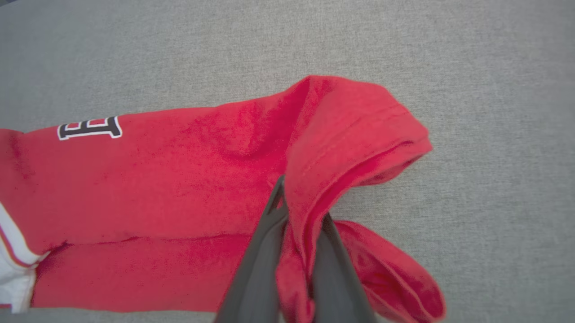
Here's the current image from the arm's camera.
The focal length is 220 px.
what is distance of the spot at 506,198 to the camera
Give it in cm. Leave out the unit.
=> 12.5
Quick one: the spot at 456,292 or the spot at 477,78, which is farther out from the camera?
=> spot at 477,78
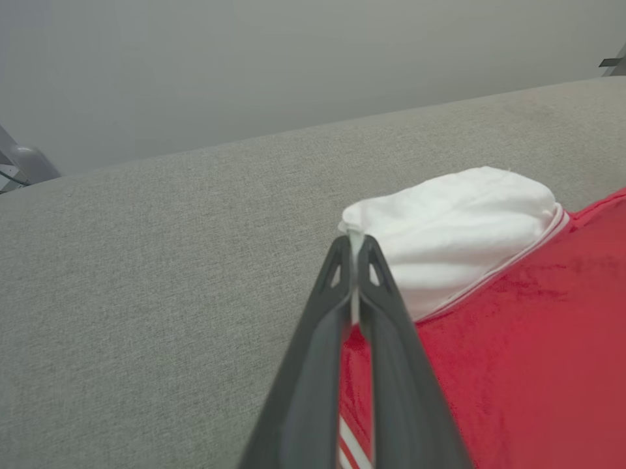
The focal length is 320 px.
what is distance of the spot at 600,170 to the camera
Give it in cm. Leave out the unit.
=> 29.0
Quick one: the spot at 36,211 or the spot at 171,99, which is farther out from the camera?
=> spot at 171,99
